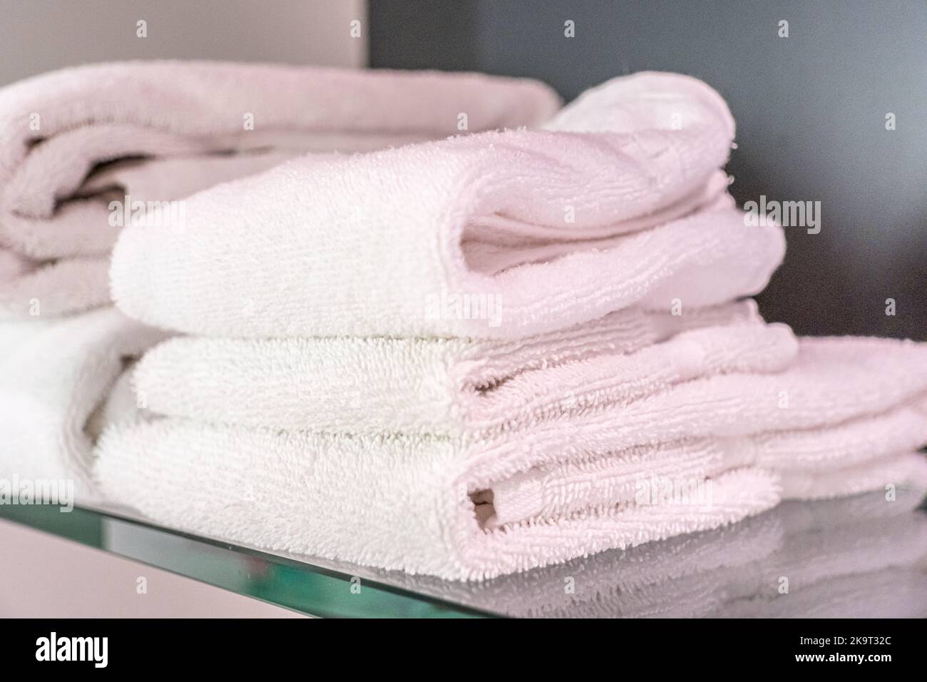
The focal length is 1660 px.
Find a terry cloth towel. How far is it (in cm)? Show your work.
Pixel: (468, 231)
Opposite edges: (116, 282), (774, 227)
Size in pixels = sqrt((774 - 116)**2 + (282 - 227)**2) = 660 px
Physical size ~ 23.0 cm
Depth = focal length * physical size / size in pixels = 1660 * 23.0 / 660 = 57.8 cm
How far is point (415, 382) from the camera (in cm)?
53.8
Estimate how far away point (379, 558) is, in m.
0.55
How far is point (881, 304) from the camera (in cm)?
70.1
